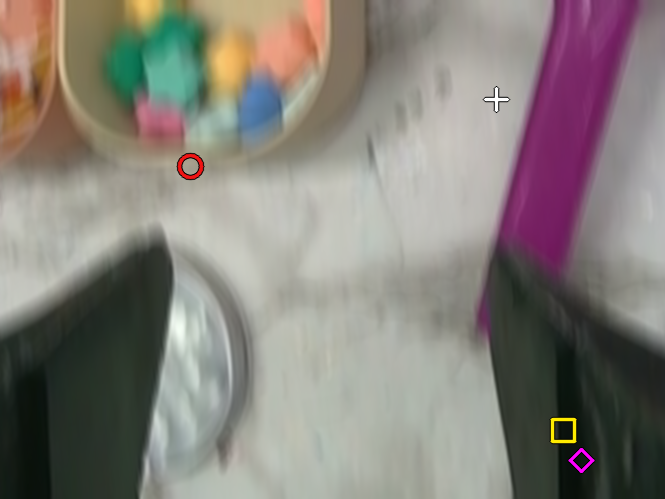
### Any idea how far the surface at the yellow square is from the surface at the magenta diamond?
0.6 centimeters.

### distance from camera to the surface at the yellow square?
9.0 centimeters.

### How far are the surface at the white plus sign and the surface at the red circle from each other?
11.8 centimeters.

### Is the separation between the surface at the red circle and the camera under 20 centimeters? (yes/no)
No.

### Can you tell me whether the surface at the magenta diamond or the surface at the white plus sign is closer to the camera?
The surface at the magenta diamond.

